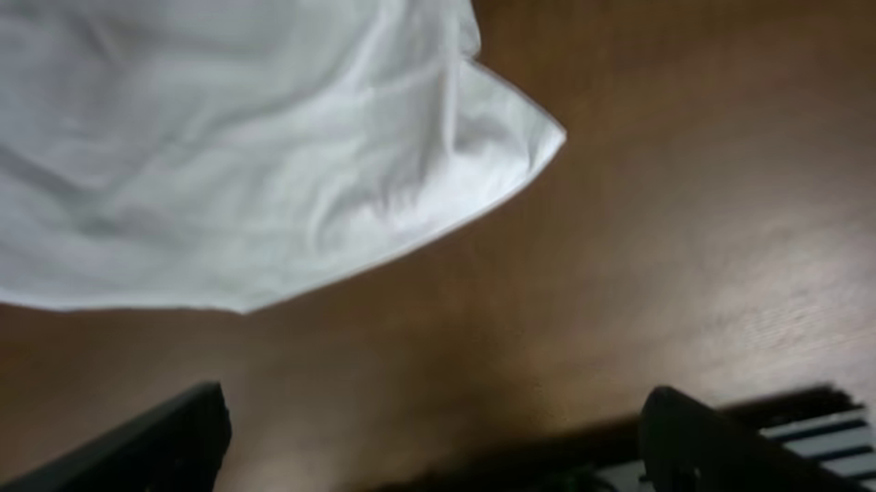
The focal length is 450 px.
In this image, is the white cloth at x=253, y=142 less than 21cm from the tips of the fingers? nope
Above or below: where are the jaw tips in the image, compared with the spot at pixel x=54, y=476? above
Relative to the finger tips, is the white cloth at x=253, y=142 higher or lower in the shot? higher
